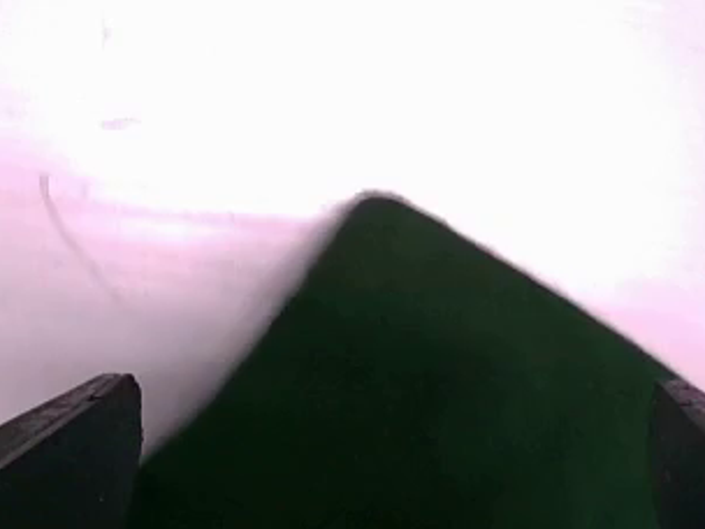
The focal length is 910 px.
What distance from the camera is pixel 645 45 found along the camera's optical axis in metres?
0.248

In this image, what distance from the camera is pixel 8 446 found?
113mm

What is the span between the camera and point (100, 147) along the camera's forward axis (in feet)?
0.783

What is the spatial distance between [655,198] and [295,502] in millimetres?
129

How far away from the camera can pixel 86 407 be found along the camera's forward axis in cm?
13.1

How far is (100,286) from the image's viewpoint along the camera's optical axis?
240 mm

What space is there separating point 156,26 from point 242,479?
0.392 feet

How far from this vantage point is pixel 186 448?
242 millimetres

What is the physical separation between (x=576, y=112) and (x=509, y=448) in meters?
0.094

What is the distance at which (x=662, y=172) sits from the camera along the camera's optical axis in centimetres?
24.9

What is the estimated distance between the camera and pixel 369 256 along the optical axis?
0.800 ft

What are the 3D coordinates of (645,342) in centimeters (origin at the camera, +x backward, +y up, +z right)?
(-25.0, -2.2, 8.3)

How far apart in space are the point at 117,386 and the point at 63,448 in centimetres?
2.4

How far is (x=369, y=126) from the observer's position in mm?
243

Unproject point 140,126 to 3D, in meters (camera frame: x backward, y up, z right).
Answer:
(-0.239, 0.035, -0.054)

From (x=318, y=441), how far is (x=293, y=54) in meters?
0.102

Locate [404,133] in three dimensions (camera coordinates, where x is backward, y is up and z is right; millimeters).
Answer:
(-244, 35, 14)

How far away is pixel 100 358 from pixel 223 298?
1.38 inches
